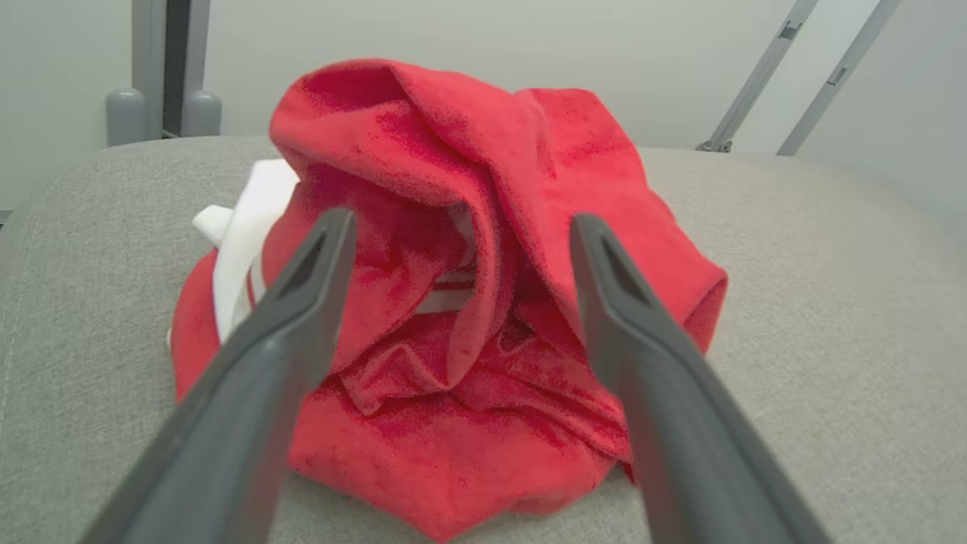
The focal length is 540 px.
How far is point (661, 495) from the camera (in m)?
0.065
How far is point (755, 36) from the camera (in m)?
1.079
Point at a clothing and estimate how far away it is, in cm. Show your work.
Location: (471, 325)
Edge pixels: (477, 524), (506, 91)
Size in the image = sqrt((506 - 477)^2 + (524 - 91)^2) = 434 px
True size ≈ 13.2 cm
Distance = focal length * true size / size in the image = 540 * 13.2 / 434 = 16.4 cm
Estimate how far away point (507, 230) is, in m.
0.155
